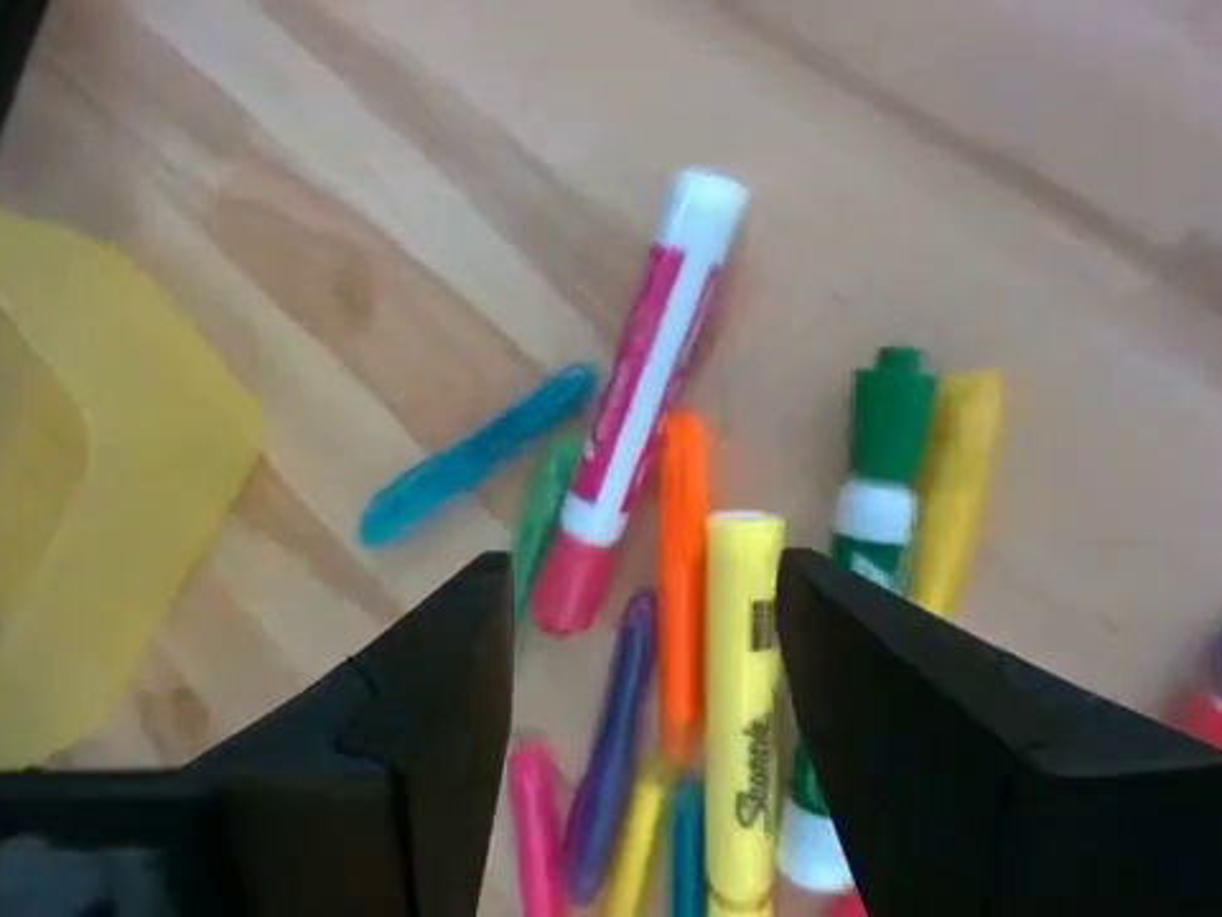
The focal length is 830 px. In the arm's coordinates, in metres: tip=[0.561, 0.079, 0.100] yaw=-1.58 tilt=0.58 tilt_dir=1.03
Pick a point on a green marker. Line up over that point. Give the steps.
Green marker: at (874, 520)
Spot straight below the gripper: (830, 508)
Offset right in the image ~ 0.011 m
Offset up in the image ~ -0.002 m
Image right, in the arm's axes = (cos(yaw), sin(yaw)) = (cos(-1.58), sin(-1.58)) = (-0.009, -1.000)
Image up, in the arm's axes = (-sin(yaw), cos(yaw)) = (1.000, -0.009)
Move = offset right * image right + offset up * image up = 0.011 * (-0.009, -1.000) + (-0.002) * (1.000, -0.009) = (-0.002, -0.011) m
Target = tip + move = (0.561, 0.079) + (-0.002, -0.011) = (0.559, 0.068) m
Distance to move = sqrt((-0.002)**2 + (-0.011)**2) = 0.011 m
Lined up before the move (within 0.02 m)? 0.011 < 0.02, so yes
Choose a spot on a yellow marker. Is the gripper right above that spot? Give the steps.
Yellow marker: at (744, 533)
Spot straight below the gripper: (830, 508)
Offset right in the image ~ -0.018 m
Offset up in the image ~ -0.007 m
Image right, in the arm's axes = (cos(yaw), sin(yaw)) = (cos(-1.58), sin(-1.58)) = (-0.009, -1.000)
Image up, in the arm's axes = (-sin(yaw), cos(yaw)) = (1.000, -0.009)
Move = offset right * image right + offset up * image up = -0.018 * (-0.009, -1.000) + (-0.007) * (1.000, -0.009) = (-0.007, 0.018) m
Target = tip + move = (0.561, 0.079) + (-0.007, 0.018) = (0.554, 0.097) m
Distance to move = sqrt((-0.007)**2 + 0.018**2) = 0.019 m
Lined up (within 0.02 m)? 0.019 < 0.02, so yes
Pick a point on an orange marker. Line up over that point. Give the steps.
Orange marker: at (681, 587)
Spot straight below the gripper: (830, 508)
Offset right in the image ~ -0.035 m
Offset up in the image ~ -0.022 m
Image right, in the arm's axes = (cos(yaw), sin(yaw)) = (cos(-1.58), sin(-1.58)) = (-0.009, -1.000)
Image up, in the arm's axes = (-sin(yaw), cos(yaw)) = (1.000, -0.009)
Move = offset right * image right + offset up * image up = -0.035 * (-0.009, -1.000) + (-0.022) * (1.000, -0.009) = (-0.022, 0.035) m
Target = tip + move = (0.561, 0.079) + (-0.022, 0.035) = (0.539, 0.114) m
Distance to move = sqrt((-0.022)**2 + 0.035**2) = 0.041 m
Lined up before the move (within 0.02 m)? 0.041 >= 0.02, so no
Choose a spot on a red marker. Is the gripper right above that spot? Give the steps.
Red marker: at (703, 199)
Spot straight below the gripper: (830, 508)
Offset right in the image ~ -0.029 m
Offset up in the image ~ 0.071 m
Image right, in the arm's axes = (cos(yaw), sin(yaw)) = (cos(-1.58), sin(-1.58)) = (-0.009, -1.000)
Image up, in the arm's axes = (-sin(yaw), cos(yaw)) = (1.000, -0.009)
Move = offset right * image right + offset up * image up = -0.029 * (-0.009, -1.000) + 0.071 * (1.000, -0.009) = (0.071, 0.028) m
Target = tip + move = (0.561, 0.079) + (0.071, 0.028) = (0.632, 0.107) m
Distance to move = sqrt(0.071**2 + 0.028**2) = 0.076 m
Lined up (within 0.02 m)? 0.076 >= 0.02, so no
